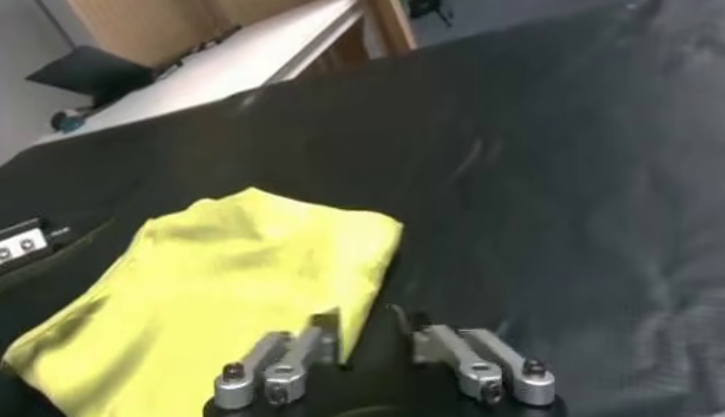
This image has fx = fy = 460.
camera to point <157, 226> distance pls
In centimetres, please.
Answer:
Point <157, 226> is at a depth of 37.2 centimetres.
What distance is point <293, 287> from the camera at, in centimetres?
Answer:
The range from the camera to point <293, 287> is 28.6 centimetres.
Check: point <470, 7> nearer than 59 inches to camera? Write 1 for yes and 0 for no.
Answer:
0
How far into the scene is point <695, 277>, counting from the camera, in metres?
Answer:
In camera coordinates, point <695, 277> has a depth of 0.212 metres.
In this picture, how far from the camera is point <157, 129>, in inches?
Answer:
Seen from the camera, point <157, 129> lies at a depth of 35.2 inches.
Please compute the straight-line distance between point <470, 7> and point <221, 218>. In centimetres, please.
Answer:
Point <470, 7> and point <221, 218> sit about 333.3 centimetres from each other.
